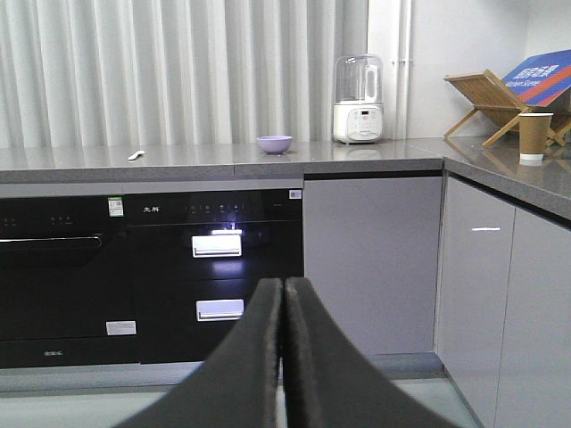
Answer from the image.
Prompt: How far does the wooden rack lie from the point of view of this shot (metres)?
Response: It's 1.77m away.

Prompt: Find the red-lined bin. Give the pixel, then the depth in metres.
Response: I'd need a view that shows the red-lined bin, and this one doesn't.

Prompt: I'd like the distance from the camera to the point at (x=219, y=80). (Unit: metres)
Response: 1.97m from the camera.

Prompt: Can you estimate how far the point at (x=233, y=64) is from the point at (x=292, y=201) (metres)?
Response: Straight line: 0.83m.

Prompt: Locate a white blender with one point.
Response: (x=358, y=86)

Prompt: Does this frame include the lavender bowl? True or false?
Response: true

